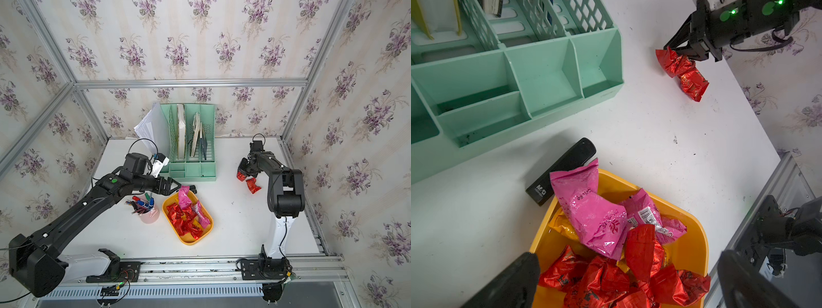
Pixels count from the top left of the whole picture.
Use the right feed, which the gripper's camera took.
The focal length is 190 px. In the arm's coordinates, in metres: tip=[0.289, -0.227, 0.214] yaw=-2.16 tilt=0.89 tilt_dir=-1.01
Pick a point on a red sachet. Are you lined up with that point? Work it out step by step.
Red sachet: pixel (671, 61)
Spot straight below the gripper: (569, 235)
Gap right in the picture: about 0.180 m
Gap up in the picture: about 0.315 m
Picture right, in the arm's axes = (cos(yaw), sin(yaw)) = (cos(-2.16), sin(-2.16)) = (-0.556, -0.831)
Picture up, in the arm's axes = (-sin(yaw), cos(yaw)) = (0.831, -0.556)
Move = gap right * picture right + gap up * picture up = 0.180 * (-0.556, -0.831) + 0.315 * (0.831, -0.556) = (0.162, -0.325) m
Target = tip + move = (0.289, -0.227) + (0.162, -0.325) = (0.451, -0.552) m
Length of the move = sqrt(0.162^2 + (-0.325)^2) = 0.363 m
Lined up (within 0.02 m)? 0.363 >= 0.02, so no
